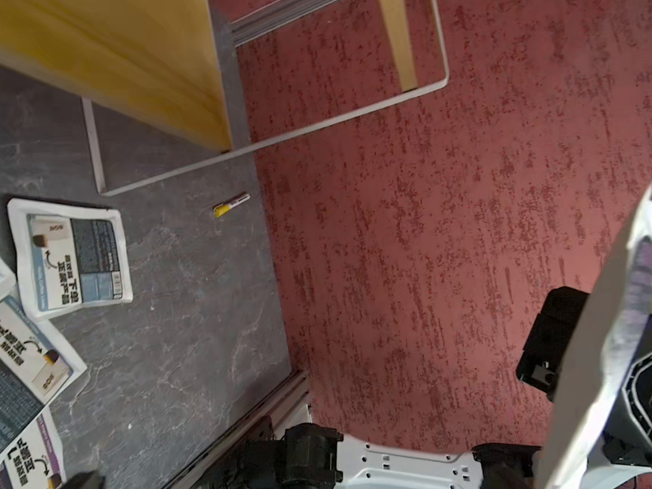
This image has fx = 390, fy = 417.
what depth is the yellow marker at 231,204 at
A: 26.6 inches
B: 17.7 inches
A
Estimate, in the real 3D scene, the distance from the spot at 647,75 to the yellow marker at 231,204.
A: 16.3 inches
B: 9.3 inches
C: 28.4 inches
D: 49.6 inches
C
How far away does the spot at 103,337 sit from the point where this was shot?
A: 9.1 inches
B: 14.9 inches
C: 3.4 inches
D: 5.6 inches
B
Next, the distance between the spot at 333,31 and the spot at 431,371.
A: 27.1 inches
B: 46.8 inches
A
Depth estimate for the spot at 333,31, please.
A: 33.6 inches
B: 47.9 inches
A
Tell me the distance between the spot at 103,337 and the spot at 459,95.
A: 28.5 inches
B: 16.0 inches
A
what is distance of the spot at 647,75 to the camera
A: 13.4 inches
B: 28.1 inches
B
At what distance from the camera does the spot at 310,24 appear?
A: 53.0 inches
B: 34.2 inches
B
